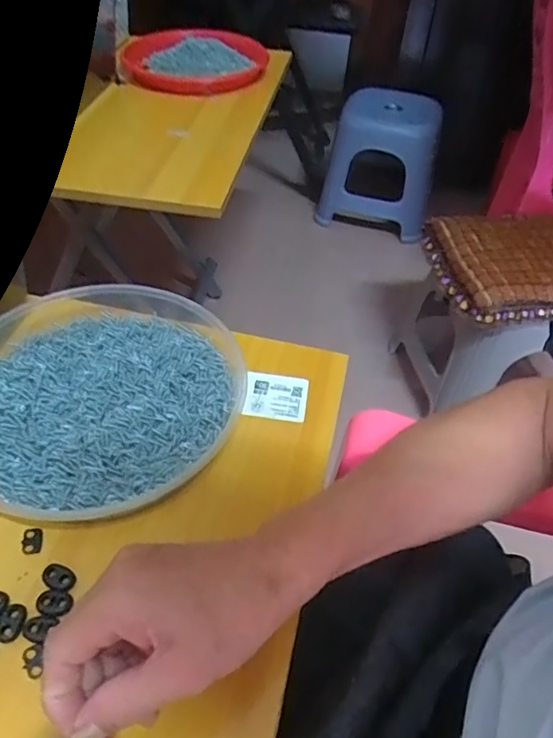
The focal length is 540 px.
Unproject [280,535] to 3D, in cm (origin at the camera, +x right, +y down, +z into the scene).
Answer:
(0.2, 9.2, 30.0)

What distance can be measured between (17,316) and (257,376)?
22.0cm

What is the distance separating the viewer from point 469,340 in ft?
2.99

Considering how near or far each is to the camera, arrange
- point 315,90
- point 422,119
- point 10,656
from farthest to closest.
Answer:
1. point 315,90
2. point 422,119
3. point 10,656

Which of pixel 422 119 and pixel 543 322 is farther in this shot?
pixel 422 119

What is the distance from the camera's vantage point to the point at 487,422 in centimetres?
36.7

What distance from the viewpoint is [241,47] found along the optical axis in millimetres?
981

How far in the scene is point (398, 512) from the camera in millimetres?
333

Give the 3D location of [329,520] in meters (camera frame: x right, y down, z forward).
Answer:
(0.030, 0.086, 0.309)

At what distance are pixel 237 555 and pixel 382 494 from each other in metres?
0.10

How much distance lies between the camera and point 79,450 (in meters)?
0.40

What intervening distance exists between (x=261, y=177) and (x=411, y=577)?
138.6 centimetres

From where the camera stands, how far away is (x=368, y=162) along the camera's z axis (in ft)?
4.66

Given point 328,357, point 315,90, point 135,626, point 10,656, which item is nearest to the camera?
point 135,626

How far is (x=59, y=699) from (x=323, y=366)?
33.2 centimetres

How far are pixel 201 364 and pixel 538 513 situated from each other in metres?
0.30

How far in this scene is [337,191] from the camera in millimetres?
1501

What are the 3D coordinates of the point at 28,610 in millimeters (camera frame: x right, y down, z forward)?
(-155, 151, 337)

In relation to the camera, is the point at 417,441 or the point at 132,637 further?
the point at 417,441

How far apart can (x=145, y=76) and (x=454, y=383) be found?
76.3 centimetres

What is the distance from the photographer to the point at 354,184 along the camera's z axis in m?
1.46

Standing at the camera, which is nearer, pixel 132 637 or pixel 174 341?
pixel 132 637

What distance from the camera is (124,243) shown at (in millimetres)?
1267
